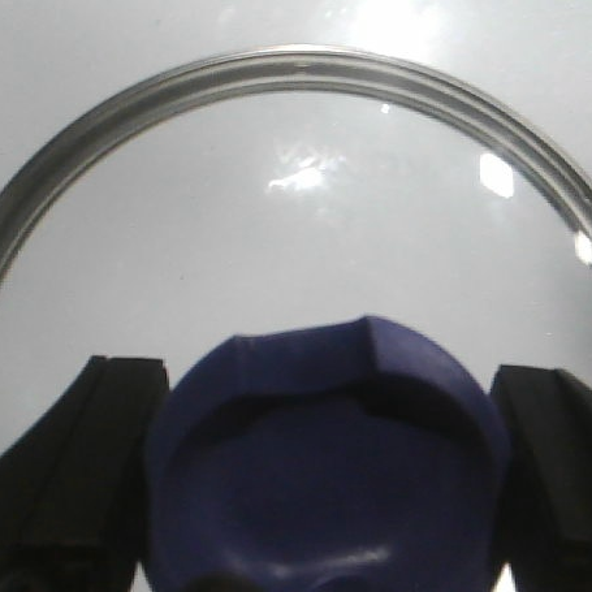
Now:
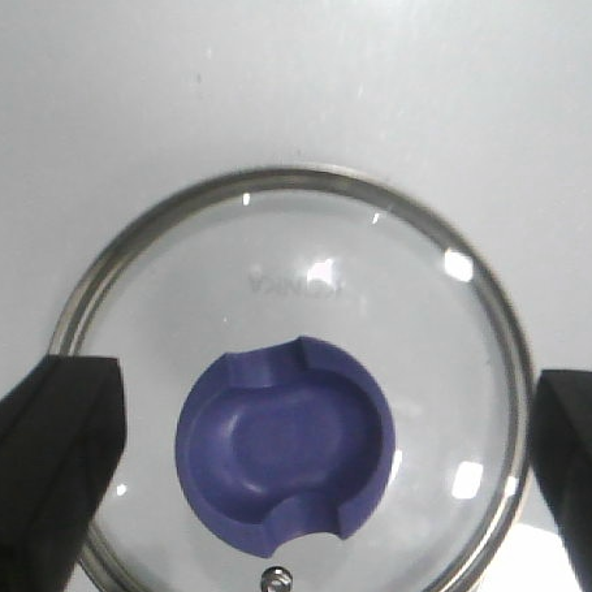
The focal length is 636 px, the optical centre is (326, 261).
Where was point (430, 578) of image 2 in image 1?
hidden
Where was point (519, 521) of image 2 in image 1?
hidden
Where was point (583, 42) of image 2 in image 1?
hidden
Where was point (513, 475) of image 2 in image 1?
hidden
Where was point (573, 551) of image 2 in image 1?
on the gripper
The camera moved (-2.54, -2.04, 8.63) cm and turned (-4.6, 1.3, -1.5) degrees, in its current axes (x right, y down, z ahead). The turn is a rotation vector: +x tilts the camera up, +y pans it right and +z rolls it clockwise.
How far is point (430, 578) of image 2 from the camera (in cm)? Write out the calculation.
In image 1: hidden, so can't triangulate
Depth ~ 22.7 cm
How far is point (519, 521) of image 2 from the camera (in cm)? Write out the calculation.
In image 1: hidden, so can't triangulate
Depth ~ 22.9 cm
